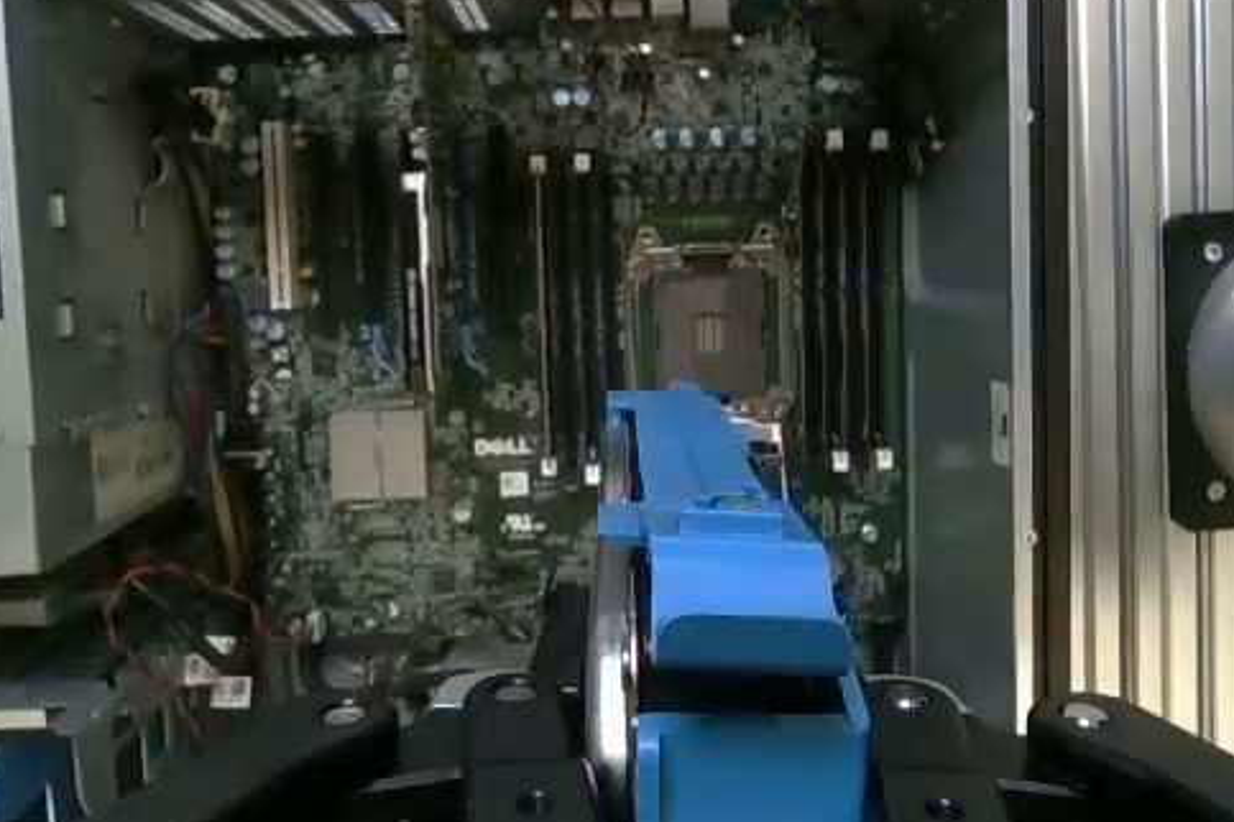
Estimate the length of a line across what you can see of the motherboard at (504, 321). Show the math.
True size ≈ 31.2 cm
Edges: (237, 335), (897, 301)
Size in the image = √((897 - 237)² + (335 - 301)²) = 661 px
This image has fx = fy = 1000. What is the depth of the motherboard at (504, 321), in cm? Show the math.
Distance = focal length · true size / size in the image = 1000 · 31.2 / 661 = 47.2 cm
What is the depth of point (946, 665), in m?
0.426
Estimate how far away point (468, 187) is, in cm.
46.7
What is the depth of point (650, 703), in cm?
9.8
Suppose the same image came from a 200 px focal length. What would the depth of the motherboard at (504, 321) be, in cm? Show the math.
Distance = focal length · true size / size in the image = 200 · 31.2 / 661 = 9.4 cm
